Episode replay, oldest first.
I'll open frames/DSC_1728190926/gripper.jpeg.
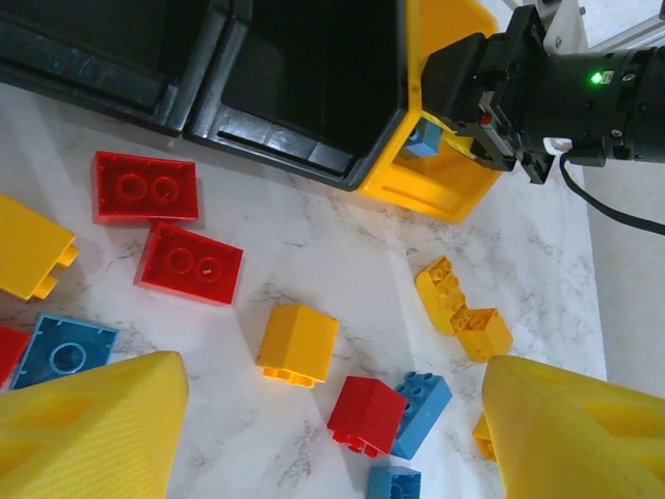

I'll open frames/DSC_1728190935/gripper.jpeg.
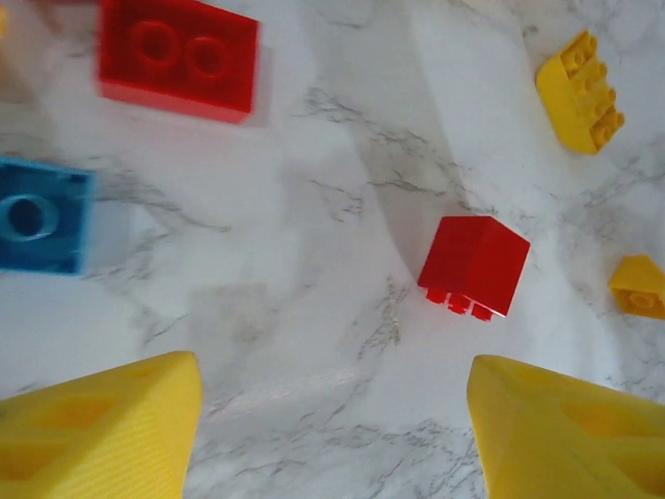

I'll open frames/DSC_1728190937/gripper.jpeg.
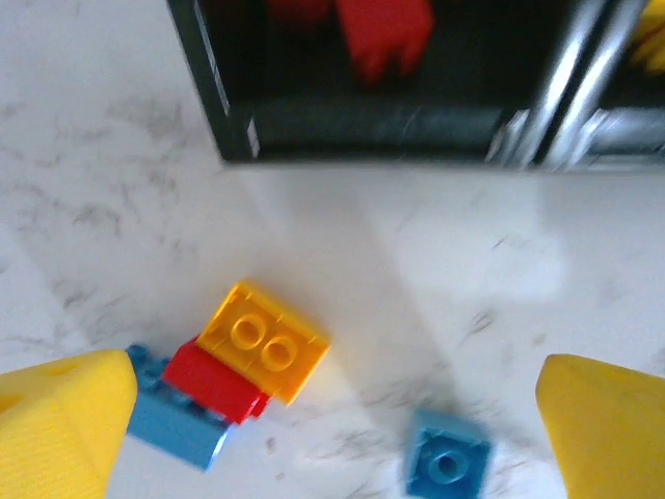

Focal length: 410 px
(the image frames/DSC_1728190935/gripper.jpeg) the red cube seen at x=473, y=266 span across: 4.4 cm
